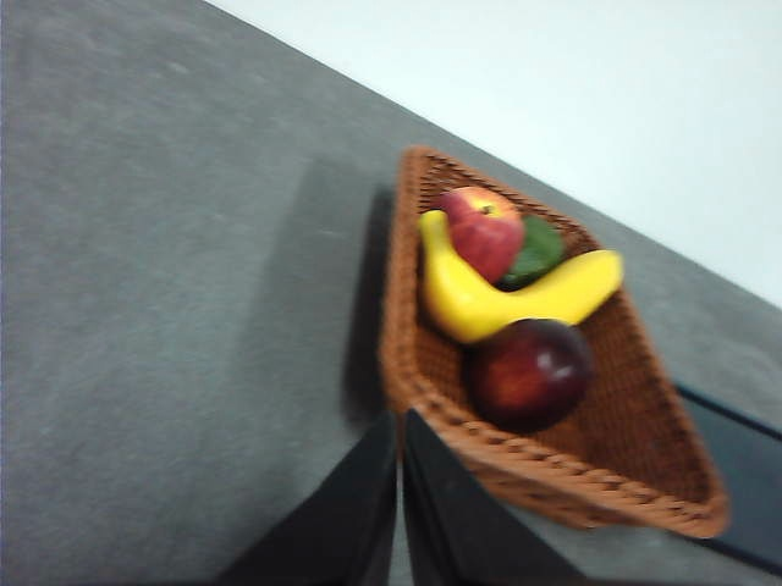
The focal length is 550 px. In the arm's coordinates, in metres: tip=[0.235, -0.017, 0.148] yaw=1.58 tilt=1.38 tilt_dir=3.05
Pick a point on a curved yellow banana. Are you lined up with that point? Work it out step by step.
Curved yellow banana: at (507, 299)
Where the gripper would land if it went straight down: below the picture
Error right in the picture ≈ 0.105 m
Error up in the picture ≈ 0.204 m
Picture right, in the arm's axes = (cos(yaw), sin(yaw)) = (cos(1.58), sin(1.58)) = (-0.009, 1.000)
Picture up, in the arm's axes = (-sin(yaw), cos(yaw)) = (-1.000, -0.009)
Move = error right × picture right + error up × picture up = 0.105 × (-0.009, 1.000) + 0.204 × (-1.000, -0.009) = (-0.205, 0.103) m
Goal = tip + move = (0.235, -0.017) + (-0.205, 0.103) = (0.030, 0.086) m
Length of the move = √((-0.205)² + 0.103²) = 0.229 m
Lined up (within 0.02 m)? 0.229 ≥ 0.02, so no
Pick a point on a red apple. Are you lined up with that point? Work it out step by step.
Red apple: at (485, 231)
Where the gripper would land if it went straight down: below the picture
Error right in the picture ≈ 0.079 m
Error up in the picture ≈ 0.236 m
Picture right, in the arm's axes = (cos(yaw), sin(yaw)) = (cos(1.58), sin(1.58)) = (-0.009, 1.000)
Picture up, in the arm's axes = (-sin(yaw), cos(yaw)) = (-1.000, -0.009)
Move = error right × picture right + error up × picture up = 0.079 × (-0.009, 1.000) + 0.236 × (-1.000, -0.009) = (-0.237, 0.077) m
Goal = tip + move = (0.235, -0.017) + (-0.237, 0.077) = (-0.002, 0.060) m
Length of the move = √((-0.237)² + 0.077²) = 0.249 m
Lined up (within 0.02 m)? 0.249 ≥ 0.02, so no
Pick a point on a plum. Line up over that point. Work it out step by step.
Plum: at (528, 370)
Where the gripper would land if it went straight down: below the picture
Error right in the picture ≈ 0.107 m
Error up in the picture ≈ 0.141 m
Picture right, in the arm's axes = (cos(yaw), sin(yaw)) = (cos(1.58), sin(1.58)) = (-0.009, 1.000)
Picture up, in the arm's axes = (-sin(yaw), cos(yaw)) = (-1.000, -0.009)
Move = error right × picture right + error up × picture up = 0.107 × (-0.009, 1.000) + 0.141 × (-1.000, -0.009) = (-0.142, 0.106) m
Goal = tip + move = (0.235, -0.017) + (-0.142, 0.106) = (0.093, 0.089) m
Length of the move = √((-0.142)² + 0.106²) = 0.177 m
Lined up already (within 0.02 m)? 0.177 ≥ 0.02, so no
